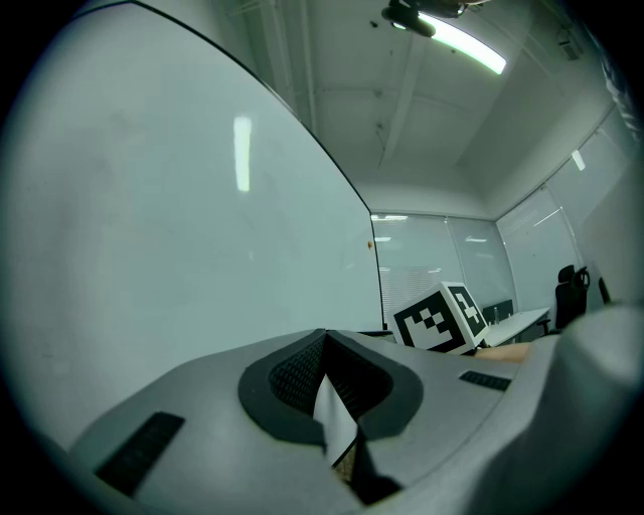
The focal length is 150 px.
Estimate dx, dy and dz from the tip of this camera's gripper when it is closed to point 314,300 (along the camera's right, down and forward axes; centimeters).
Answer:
(-2.4, 2.5, 15.6)

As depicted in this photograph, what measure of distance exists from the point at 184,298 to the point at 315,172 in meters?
0.376

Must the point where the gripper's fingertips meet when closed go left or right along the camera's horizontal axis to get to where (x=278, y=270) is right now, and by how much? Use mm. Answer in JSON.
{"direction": "left", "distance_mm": 73}

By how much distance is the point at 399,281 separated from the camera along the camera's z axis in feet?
5.591

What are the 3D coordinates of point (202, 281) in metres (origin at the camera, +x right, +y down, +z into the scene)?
(-0.119, 0.024, 0.127)

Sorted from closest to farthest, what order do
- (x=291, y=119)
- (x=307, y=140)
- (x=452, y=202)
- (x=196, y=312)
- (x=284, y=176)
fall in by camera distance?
(x=196, y=312), (x=284, y=176), (x=291, y=119), (x=307, y=140), (x=452, y=202)

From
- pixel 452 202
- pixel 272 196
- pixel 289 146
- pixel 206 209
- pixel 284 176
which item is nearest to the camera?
pixel 206 209

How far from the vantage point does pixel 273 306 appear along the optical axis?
0.632ft

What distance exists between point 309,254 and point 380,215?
76.38 inches

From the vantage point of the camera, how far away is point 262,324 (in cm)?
17.2

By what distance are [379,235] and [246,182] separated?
189.4 centimetres

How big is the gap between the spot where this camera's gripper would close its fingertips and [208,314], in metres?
0.122

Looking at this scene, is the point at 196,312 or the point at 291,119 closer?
the point at 196,312

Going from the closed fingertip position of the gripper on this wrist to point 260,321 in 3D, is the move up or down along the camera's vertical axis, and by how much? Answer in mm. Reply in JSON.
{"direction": "down", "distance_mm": 27}

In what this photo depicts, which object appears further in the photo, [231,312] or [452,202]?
[452,202]

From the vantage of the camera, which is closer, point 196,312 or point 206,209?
point 196,312

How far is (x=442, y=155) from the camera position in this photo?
205.9 cm

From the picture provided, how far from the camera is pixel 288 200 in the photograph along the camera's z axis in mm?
258

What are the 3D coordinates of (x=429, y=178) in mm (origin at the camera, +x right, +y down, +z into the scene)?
(1755, -1298, 2061)

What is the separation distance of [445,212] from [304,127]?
8.010ft

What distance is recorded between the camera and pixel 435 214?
1.886 metres

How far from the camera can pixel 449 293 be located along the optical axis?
0.353 ft

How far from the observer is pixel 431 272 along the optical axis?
1.699 metres

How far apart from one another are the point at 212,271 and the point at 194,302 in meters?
0.036

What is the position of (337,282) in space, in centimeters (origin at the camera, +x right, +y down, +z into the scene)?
(3.3, 6.0, 34.9)

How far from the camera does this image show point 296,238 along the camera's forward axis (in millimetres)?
258

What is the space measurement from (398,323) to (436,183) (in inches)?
114.34
